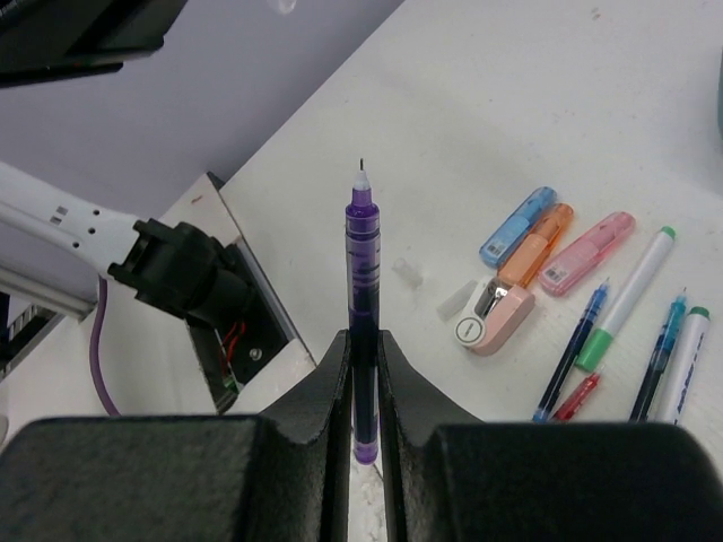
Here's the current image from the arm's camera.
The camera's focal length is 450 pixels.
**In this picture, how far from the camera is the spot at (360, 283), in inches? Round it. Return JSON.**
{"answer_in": 5}

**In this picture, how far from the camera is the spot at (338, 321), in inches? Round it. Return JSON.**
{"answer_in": 18}

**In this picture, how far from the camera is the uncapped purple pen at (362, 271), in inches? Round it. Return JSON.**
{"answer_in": 5}

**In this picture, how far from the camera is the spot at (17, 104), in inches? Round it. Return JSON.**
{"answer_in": 21}

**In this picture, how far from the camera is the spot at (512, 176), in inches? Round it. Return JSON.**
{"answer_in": 17}

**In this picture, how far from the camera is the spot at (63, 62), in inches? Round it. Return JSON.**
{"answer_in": 5}

